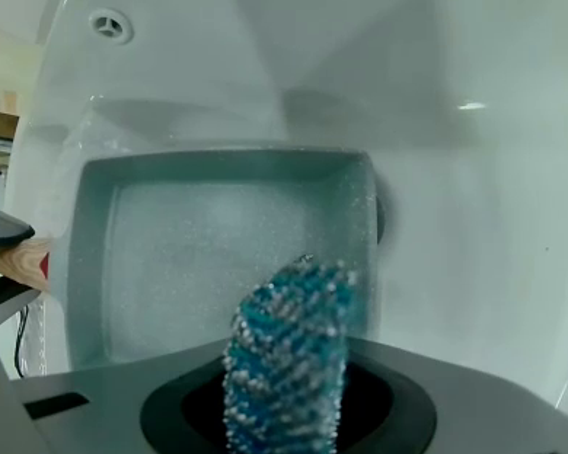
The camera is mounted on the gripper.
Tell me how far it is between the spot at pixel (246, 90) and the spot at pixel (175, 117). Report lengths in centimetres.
Close to 7.0 centimetres.
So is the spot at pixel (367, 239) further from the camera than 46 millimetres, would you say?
Yes.
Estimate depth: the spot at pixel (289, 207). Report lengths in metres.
Close to 0.144 metres.
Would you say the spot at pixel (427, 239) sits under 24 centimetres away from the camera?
Yes.
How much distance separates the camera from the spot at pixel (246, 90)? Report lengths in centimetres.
12.7 centimetres, roughly.
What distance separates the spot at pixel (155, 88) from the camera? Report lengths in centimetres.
The depth is 13.0 centimetres.
